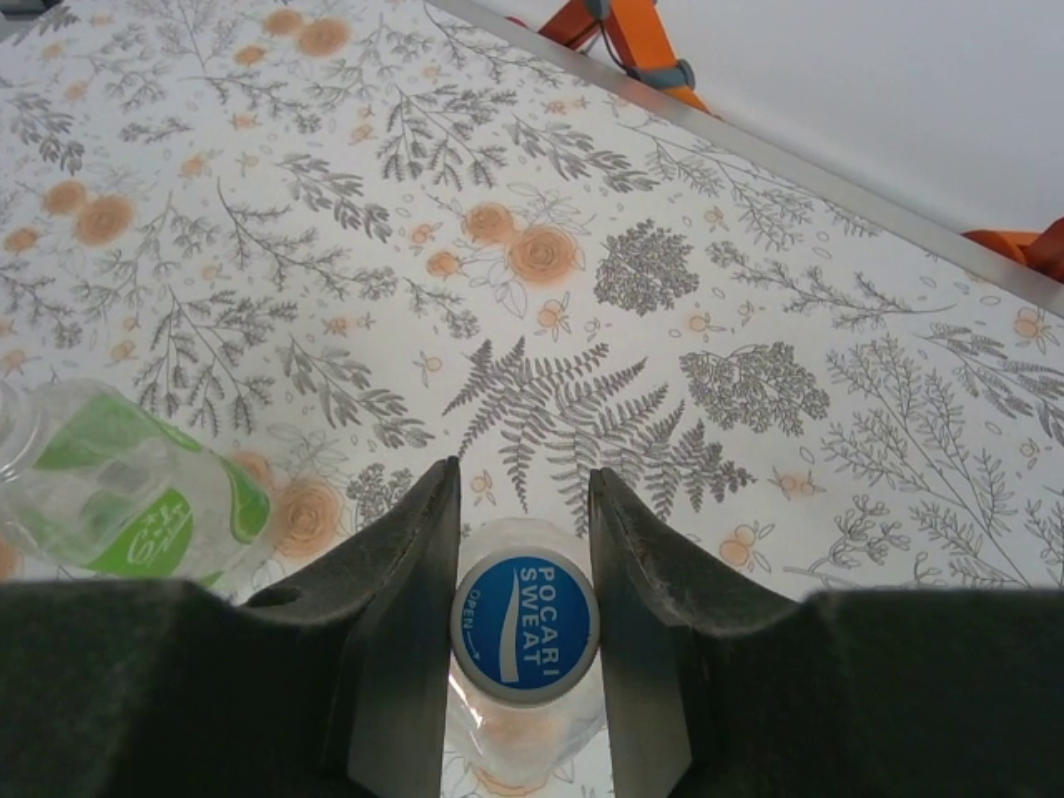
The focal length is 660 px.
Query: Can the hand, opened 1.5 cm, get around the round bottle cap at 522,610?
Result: No
